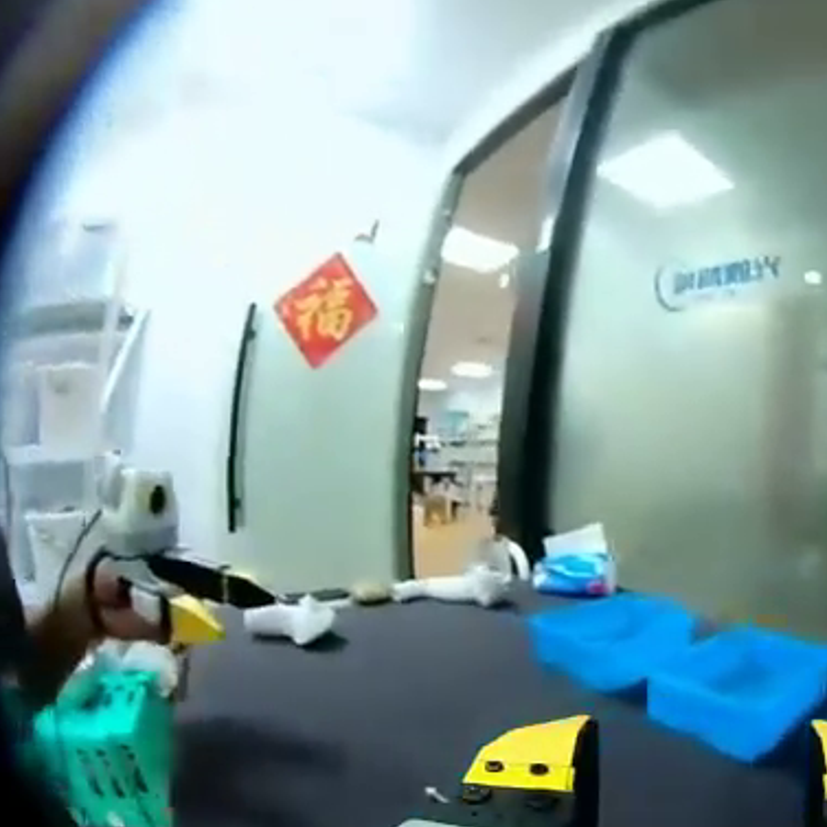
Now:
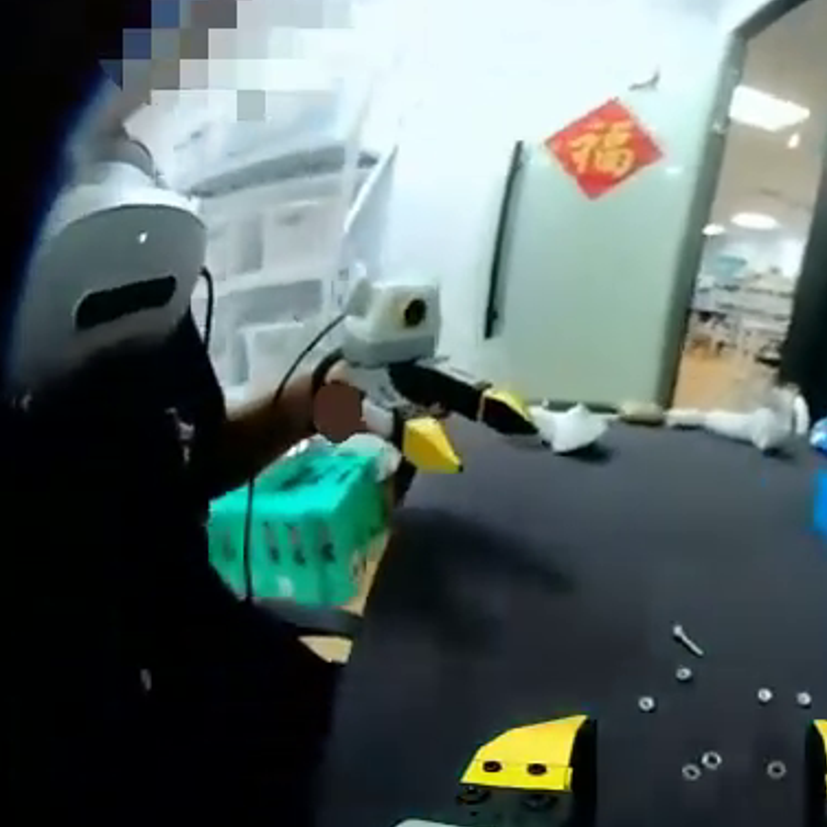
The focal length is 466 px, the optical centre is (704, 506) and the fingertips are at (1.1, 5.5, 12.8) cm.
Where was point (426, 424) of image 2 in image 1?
[186, 600]
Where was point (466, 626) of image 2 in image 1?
[265, 818]
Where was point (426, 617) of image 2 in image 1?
[232, 813]
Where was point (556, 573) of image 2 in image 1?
[326, 760]
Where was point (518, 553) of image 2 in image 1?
[286, 749]
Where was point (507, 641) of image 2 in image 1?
[302, 825]
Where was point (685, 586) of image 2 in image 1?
[439, 748]
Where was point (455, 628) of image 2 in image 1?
[257, 821]
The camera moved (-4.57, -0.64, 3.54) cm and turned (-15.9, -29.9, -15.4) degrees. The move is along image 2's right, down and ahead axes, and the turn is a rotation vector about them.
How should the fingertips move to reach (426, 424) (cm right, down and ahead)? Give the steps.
Same point in image 1: (186, 600)
Lens distortion: too large to triangulate
Estimated depth ≈ 26.4 cm
Right of the camera ≈ -18.3 cm
Down from the camera ≈ -5.4 cm
From the fingertips = (right, down, depth) - fingertips = (-18.3, -5.4, 26.4) - (1.1, 5.5, 12.8) = (-19.4, -10.9, 13.6) cm
Would the fingertips close on that exact spot? no
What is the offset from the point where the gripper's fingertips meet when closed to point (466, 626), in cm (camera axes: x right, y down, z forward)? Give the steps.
Same point in image 1: (265, 818)
Lens distortion: too large to triangulate
Estimated depth ≈ 25.9 cm
Right of the camera ≈ -15.0 cm
Down from the camera ≈ 7.6 cm
From the fingertips = (right, down, depth) - fingertips = (-15.0, 7.6, 25.9) - (1.1, 5.5, 12.8) = (-16.1, 2.1, 13.1) cm
Would the fingertips close on that exact spot? no
